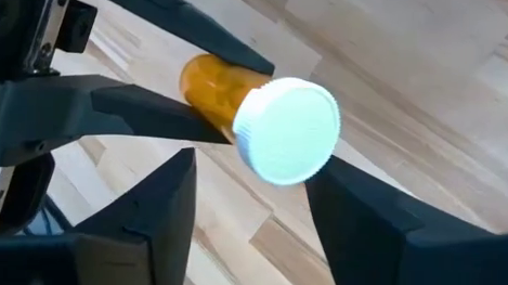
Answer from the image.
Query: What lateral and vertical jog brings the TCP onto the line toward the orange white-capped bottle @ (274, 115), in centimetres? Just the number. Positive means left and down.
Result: [-0.3, -2.1]
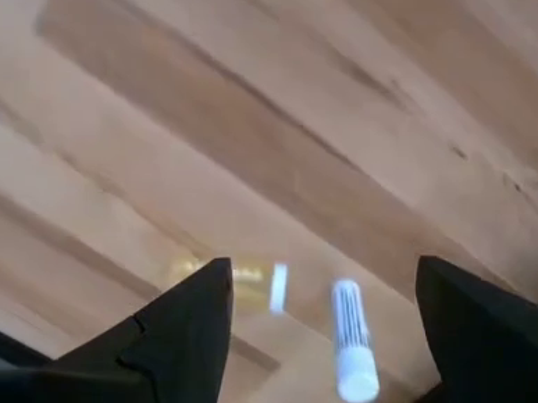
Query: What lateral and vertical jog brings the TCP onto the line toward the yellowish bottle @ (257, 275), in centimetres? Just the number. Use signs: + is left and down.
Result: [2.9, 7.7]
